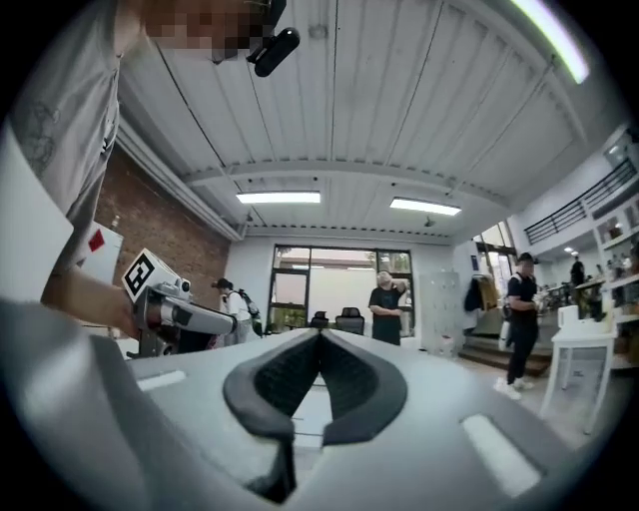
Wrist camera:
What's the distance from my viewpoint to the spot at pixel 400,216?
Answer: 2.84 m
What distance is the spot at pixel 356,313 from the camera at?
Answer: 2.42 m
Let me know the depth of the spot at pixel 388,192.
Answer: 2.21 m
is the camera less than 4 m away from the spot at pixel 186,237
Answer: yes
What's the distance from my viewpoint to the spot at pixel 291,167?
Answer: 1.71 m
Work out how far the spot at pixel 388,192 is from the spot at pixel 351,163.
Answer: 0.87 m
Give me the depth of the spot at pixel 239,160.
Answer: 1.71 m
